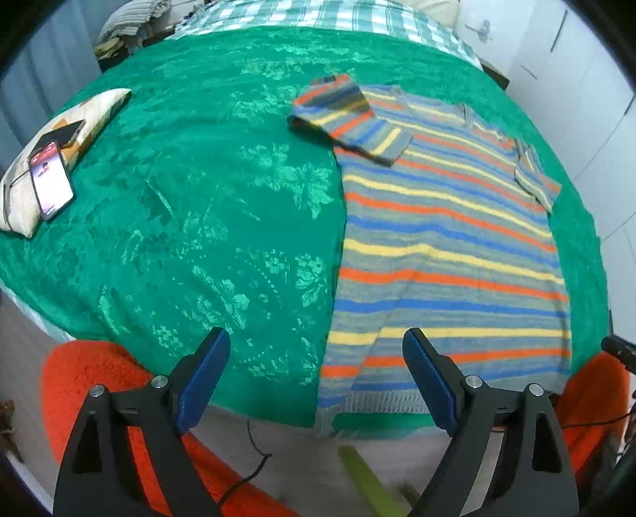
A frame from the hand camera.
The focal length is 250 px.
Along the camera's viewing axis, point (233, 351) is 18.3 centimeters out.
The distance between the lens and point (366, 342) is 18.4 centimeters.
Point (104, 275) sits 18.3 centimeters from the camera.
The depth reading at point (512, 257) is 23.3 centimeters.
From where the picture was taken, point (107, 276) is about 18.3 centimeters away.
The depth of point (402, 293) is 20.1 centimeters.
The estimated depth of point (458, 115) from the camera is 36.4 centimeters.
